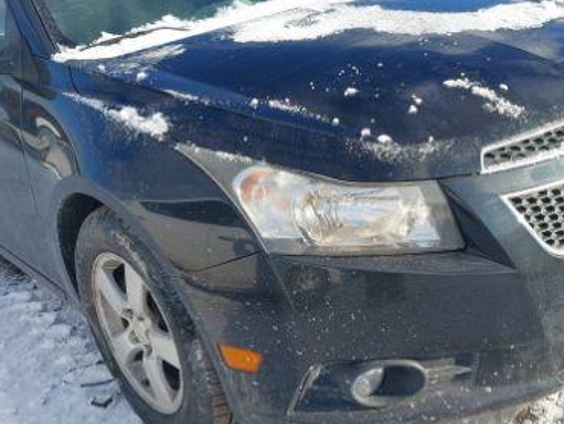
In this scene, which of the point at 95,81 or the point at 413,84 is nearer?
the point at 413,84

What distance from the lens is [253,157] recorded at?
6.34 feet

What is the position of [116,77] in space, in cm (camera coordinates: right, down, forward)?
(-48, -39, 234)

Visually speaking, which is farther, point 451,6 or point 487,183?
point 451,6

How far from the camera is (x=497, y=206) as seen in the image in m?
1.84

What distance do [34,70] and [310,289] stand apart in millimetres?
1288

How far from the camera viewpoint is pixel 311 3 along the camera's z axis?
2.86 m

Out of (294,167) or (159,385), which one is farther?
(159,385)

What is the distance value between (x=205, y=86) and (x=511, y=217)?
0.86 meters

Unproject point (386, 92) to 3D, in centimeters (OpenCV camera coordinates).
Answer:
(26, -30, 201)

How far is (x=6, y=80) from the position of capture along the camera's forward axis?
9.06ft

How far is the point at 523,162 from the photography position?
1876 millimetres

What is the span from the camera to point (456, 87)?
6.58 ft

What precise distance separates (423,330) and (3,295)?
2.33 meters

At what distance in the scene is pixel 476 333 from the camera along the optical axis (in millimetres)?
1893

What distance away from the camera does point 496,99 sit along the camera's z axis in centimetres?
195

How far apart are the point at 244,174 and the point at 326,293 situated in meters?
0.34

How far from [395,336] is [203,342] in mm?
504

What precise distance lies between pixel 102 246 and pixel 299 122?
0.76 metres

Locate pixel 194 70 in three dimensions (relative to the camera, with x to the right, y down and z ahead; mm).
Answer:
(-243, -391, 2260)

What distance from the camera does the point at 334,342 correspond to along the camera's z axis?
192 centimetres
